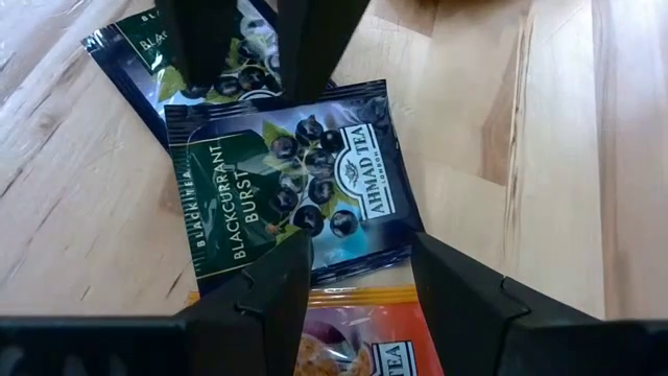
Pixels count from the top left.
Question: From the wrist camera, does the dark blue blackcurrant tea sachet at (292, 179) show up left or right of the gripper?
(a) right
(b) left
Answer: b

